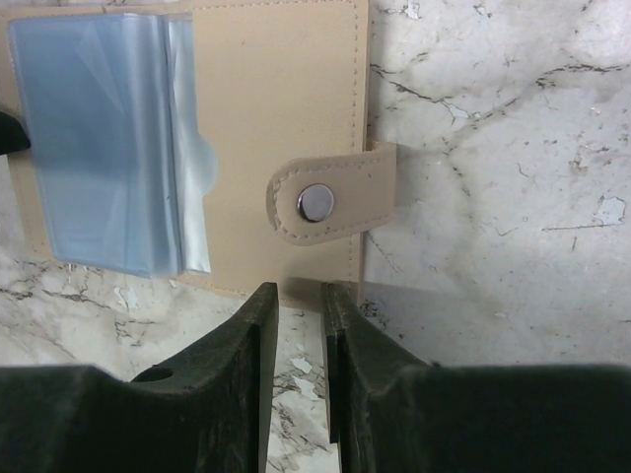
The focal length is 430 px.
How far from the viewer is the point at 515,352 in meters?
0.134

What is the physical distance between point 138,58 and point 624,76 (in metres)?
0.145

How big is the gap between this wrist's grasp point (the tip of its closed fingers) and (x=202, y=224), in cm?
4.6

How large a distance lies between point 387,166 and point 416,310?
0.054 metres

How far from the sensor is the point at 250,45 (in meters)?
0.133

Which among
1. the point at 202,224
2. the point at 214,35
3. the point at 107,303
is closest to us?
the point at 214,35

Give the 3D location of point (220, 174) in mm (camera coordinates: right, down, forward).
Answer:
(-33, -22, 150)

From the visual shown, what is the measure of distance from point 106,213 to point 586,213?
0.167 meters

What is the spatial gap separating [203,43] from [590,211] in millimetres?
127

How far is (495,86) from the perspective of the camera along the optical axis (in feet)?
0.380

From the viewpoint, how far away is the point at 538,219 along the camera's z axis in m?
0.121

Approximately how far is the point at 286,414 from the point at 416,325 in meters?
0.074

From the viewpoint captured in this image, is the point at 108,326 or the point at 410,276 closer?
the point at 410,276

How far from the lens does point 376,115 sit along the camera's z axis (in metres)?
0.131

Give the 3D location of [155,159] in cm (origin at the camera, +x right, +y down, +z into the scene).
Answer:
(-5.9, -2.8, 15.7)

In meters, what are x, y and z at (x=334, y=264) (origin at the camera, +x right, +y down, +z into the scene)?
(0.007, 0.010, 0.146)

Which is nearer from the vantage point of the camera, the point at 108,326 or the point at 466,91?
the point at 466,91

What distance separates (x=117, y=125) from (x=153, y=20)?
39 mm

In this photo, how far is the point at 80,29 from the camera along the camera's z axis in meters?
0.152

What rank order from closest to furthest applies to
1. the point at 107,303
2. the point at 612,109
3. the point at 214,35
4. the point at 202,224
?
the point at 612,109, the point at 214,35, the point at 202,224, the point at 107,303

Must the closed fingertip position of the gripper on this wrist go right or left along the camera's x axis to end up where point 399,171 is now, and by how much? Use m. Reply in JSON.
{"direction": "right", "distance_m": 0.031}

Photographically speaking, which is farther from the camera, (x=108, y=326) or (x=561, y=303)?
(x=108, y=326)

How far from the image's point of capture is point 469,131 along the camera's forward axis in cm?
12.2

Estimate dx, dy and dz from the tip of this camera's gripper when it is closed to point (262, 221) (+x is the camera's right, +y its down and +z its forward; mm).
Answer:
(-13, -25, 0)

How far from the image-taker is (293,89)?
13.2 centimetres

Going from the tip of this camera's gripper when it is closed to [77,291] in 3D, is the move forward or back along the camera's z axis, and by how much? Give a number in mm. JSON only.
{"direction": "forward", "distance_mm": 66}

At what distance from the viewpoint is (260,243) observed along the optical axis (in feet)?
0.500
